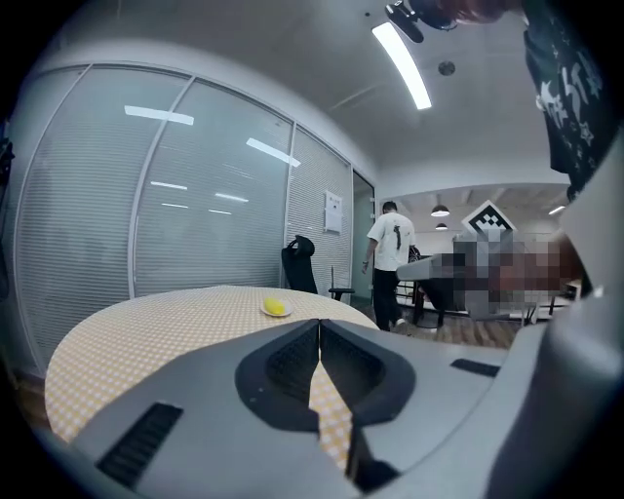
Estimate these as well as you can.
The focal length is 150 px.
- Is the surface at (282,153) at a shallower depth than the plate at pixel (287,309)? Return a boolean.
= False
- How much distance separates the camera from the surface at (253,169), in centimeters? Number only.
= 103.5
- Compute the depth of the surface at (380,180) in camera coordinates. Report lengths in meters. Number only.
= 2.635
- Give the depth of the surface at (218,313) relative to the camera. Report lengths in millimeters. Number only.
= 448
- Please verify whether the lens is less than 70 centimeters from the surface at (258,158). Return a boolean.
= False
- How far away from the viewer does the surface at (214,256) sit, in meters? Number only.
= 0.864
